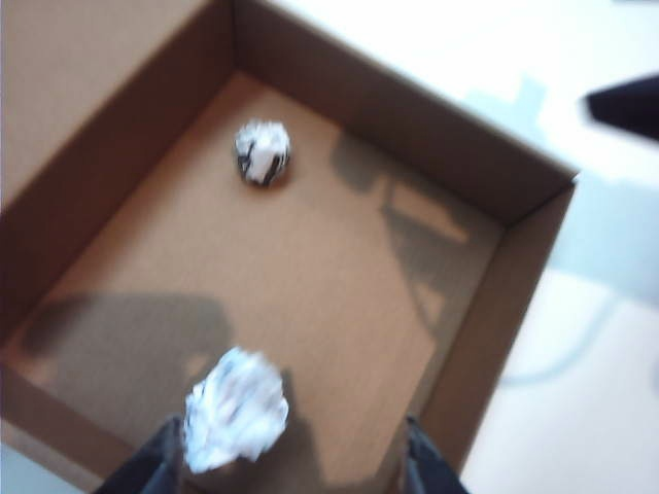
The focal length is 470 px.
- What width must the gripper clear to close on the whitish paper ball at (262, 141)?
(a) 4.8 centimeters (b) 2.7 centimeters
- b
